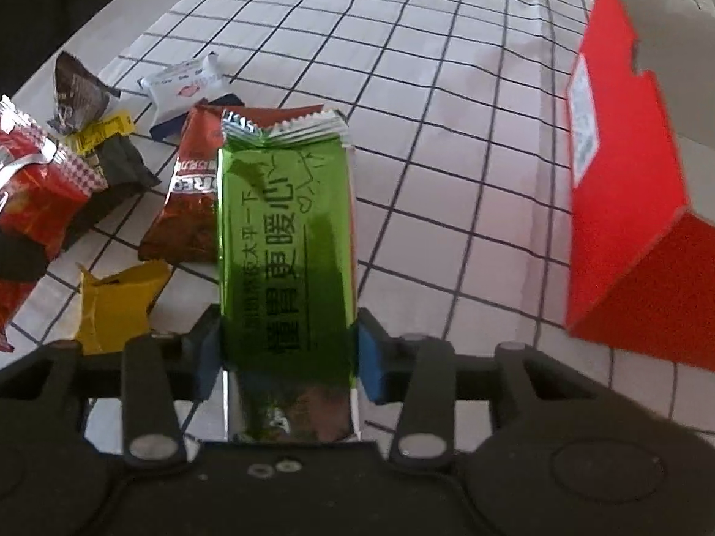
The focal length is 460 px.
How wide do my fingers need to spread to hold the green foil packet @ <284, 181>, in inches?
Roughly 1.5 in.
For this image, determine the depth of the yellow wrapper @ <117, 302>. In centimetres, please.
Roughly 20.2 cm.
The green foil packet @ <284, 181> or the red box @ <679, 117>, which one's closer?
The green foil packet, by the look of it.
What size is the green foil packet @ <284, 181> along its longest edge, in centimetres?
My estimate is 7.7 cm.
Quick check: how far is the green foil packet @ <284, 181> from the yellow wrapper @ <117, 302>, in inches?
It's about 4.6 in.
